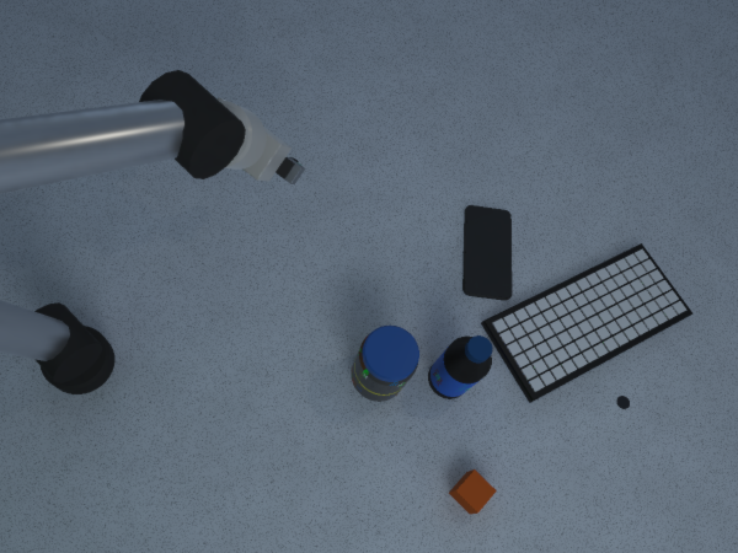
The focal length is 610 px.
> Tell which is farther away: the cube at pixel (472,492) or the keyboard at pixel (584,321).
the keyboard
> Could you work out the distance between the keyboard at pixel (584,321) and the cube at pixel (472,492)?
approximately 30.8 cm
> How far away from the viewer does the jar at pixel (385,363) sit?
approximately 73.1 cm
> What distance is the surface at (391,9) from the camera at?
approximately 112.1 cm
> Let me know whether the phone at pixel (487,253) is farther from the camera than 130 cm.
no
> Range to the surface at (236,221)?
approximately 90.7 cm
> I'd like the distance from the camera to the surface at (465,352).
approximately 72.9 cm
